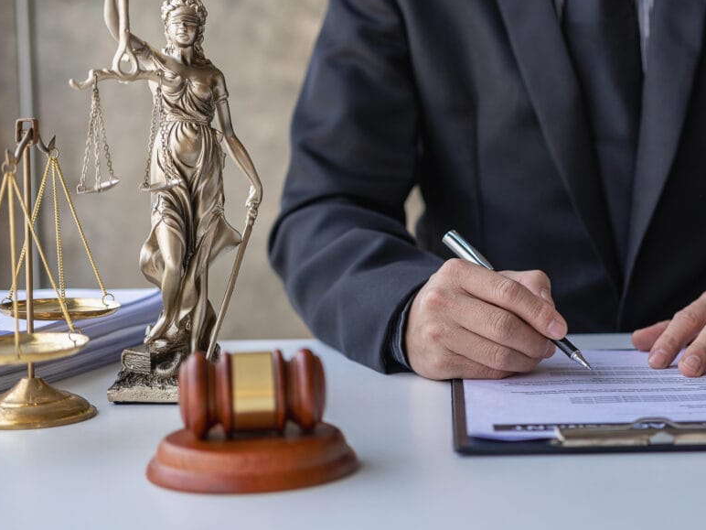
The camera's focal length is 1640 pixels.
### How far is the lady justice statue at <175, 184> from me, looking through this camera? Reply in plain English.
From where the picture was taken, the lady justice statue at <175, 184> is about 99.8cm away.

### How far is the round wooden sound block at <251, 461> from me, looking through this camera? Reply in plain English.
From where the picture was taken, the round wooden sound block at <251, 461> is about 85.7cm away.

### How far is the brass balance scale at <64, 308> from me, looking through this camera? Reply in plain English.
From where the picture was taken, the brass balance scale at <64, 308> is about 100.6cm away.

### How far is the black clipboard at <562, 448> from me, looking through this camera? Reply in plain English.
From where the picture was taken, the black clipboard at <562, 448> is about 92.2cm away.

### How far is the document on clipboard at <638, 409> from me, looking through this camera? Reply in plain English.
From where the picture was taken, the document on clipboard at <638, 409> is about 98.3cm away.

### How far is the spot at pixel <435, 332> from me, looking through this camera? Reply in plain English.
From where the picture was taken, the spot at pixel <435, 332> is about 110.2cm away.

